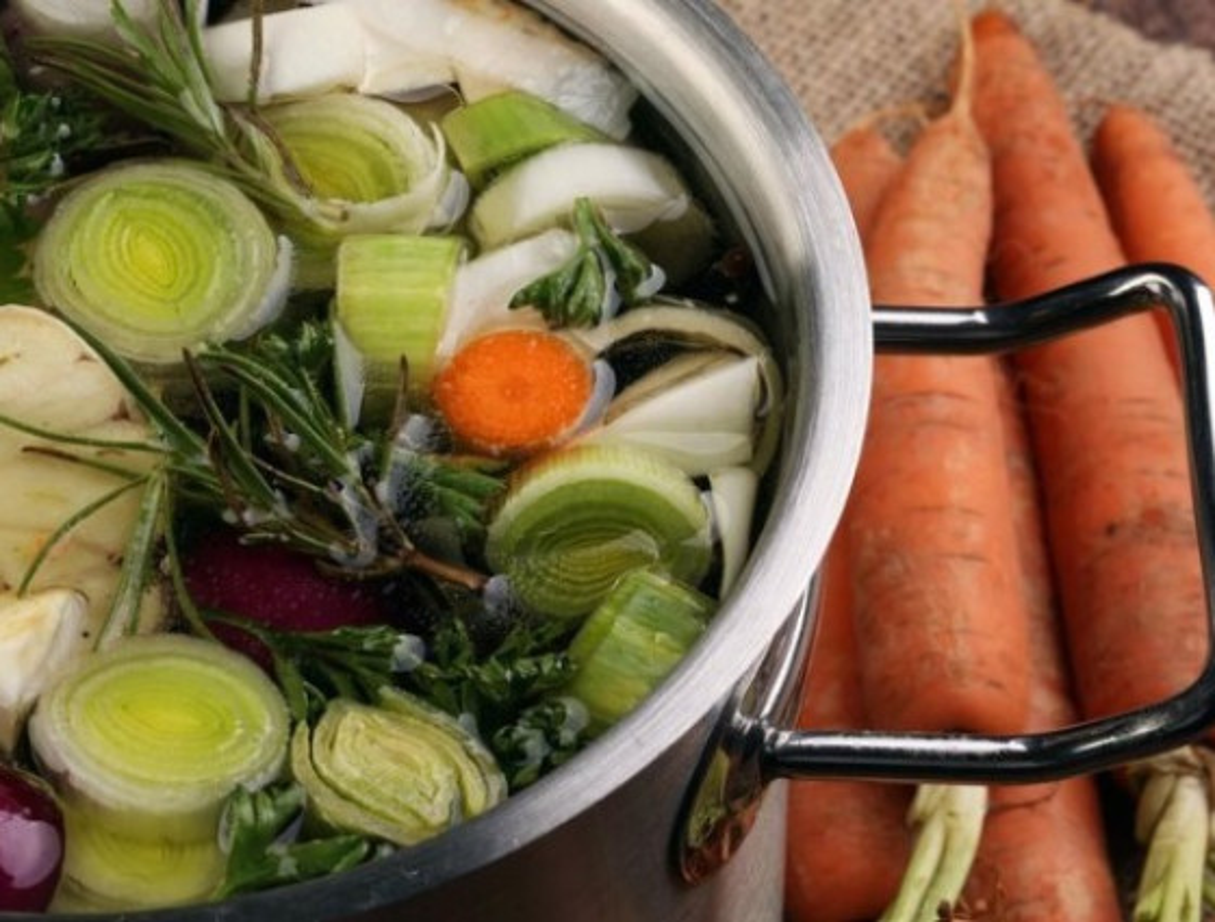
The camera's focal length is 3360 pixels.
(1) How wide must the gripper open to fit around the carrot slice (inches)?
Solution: 1.0
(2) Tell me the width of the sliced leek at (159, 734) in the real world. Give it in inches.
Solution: 1.5
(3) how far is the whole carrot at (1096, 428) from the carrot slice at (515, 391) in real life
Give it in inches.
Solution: 8.9
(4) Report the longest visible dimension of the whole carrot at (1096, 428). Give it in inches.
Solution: 7.7
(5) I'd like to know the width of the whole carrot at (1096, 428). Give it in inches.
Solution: 1.2
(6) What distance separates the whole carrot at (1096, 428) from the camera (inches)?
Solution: 28.5
